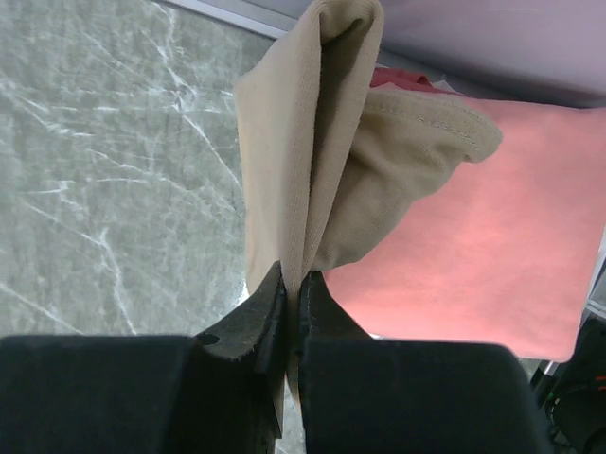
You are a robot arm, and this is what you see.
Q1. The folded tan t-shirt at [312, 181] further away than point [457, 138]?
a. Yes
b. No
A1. b. No

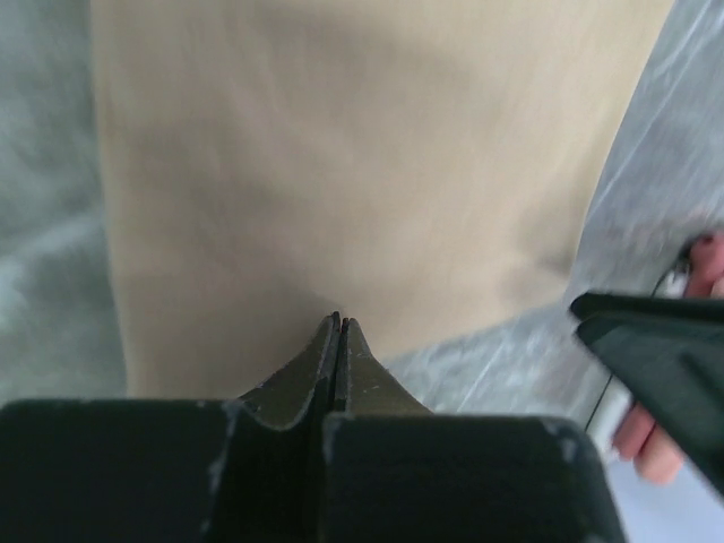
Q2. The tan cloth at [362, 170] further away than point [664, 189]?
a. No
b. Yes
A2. a. No

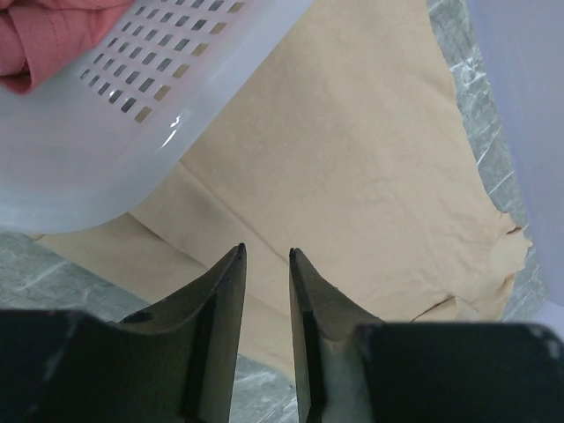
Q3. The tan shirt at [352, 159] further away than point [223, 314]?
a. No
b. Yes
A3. b. Yes

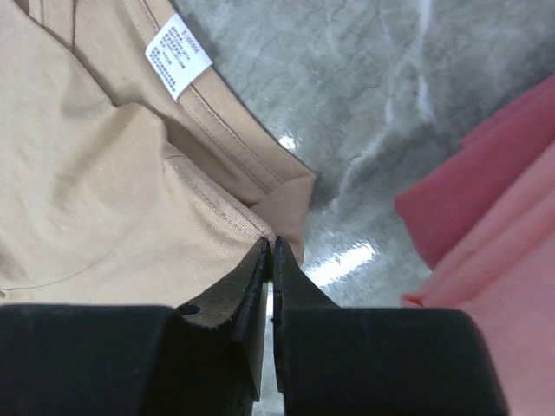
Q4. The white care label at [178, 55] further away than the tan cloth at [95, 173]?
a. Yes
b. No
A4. b. No

